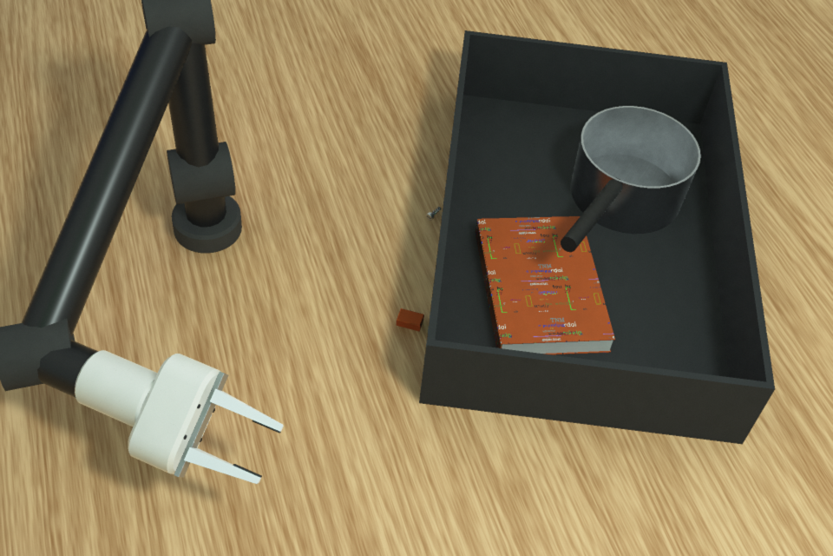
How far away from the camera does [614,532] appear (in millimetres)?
1180

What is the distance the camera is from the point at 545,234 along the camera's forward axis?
143.2 cm

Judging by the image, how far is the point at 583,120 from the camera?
1.637m

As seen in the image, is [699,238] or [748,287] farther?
[699,238]

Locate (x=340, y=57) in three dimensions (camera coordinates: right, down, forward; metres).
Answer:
(-0.125, -0.361, 1.700)

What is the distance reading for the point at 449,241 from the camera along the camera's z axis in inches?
57.06

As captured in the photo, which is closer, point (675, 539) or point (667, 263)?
point (675, 539)

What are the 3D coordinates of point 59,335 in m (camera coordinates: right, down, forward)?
(-0.383, 0.062, 1.111)

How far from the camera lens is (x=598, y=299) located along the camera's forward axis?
136.4 cm

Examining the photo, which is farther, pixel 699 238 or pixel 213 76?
pixel 213 76

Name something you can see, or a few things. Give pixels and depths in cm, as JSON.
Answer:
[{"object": "block", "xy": [409, 320], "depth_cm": 134.1}]

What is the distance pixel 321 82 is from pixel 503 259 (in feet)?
1.542

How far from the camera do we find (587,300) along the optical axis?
53.60 inches

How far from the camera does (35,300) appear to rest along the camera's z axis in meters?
1.128

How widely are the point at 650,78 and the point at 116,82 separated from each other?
2.722ft

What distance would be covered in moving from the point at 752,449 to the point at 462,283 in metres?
0.426

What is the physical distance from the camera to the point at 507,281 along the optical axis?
1373 mm

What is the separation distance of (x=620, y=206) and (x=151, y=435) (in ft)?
2.379
